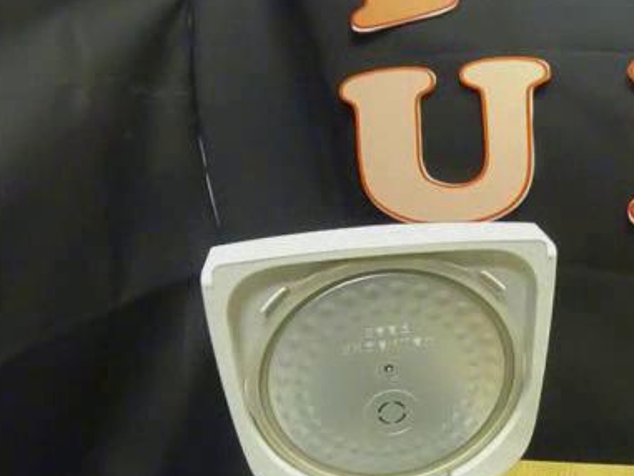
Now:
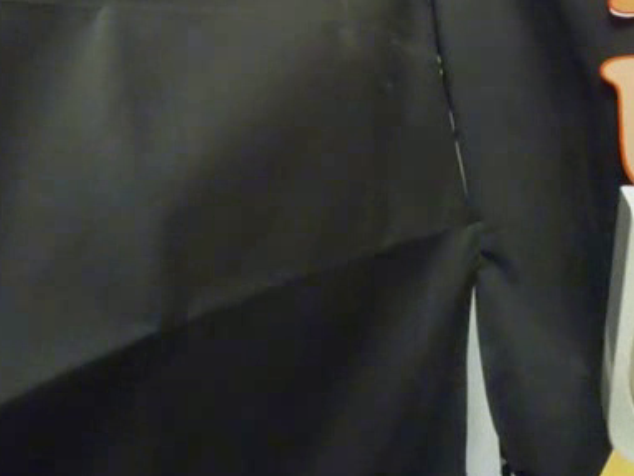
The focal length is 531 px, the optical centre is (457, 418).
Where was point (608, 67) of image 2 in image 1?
[346, 86]
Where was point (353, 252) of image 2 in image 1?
[91, 309]
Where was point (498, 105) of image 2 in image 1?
[244, 138]
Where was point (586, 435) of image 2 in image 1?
hidden
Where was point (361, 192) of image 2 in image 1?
[95, 249]
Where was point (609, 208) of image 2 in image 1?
hidden
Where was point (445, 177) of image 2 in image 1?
[192, 217]
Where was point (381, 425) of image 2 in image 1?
[150, 470]
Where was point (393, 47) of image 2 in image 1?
[134, 96]
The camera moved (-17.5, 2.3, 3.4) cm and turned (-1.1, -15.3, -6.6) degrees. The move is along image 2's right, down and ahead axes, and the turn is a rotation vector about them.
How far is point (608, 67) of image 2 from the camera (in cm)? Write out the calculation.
Same point in image 1: (346, 86)
Lens distortion: too large to triangulate
Estimated depth ≈ 69.3 cm
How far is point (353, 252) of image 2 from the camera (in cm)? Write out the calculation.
Same point in image 1: (91, 309)
Lens distortion: too large to triangulate
Estimated depth ≈ 68.9 cm
